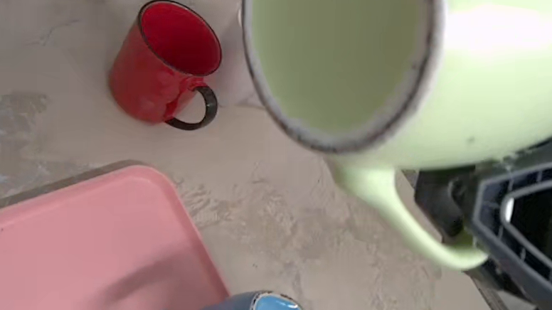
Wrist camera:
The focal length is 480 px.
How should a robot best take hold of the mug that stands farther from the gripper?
Gently, by its handle.

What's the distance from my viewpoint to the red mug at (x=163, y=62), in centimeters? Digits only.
42.7

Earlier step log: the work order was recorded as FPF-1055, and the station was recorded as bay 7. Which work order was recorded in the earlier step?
FPF-1055

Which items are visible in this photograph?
A pale green mug, a red mug with a dark rim, a pink tray, part of a blue item with a rim, and part of a black gripper are visible.

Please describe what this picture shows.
A black gripper holds a pale green mug by its handle above a mottled light surface, on which a red mug, a pink tray and a partly visible blue item can be seen.

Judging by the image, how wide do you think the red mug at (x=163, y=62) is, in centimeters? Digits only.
9.3

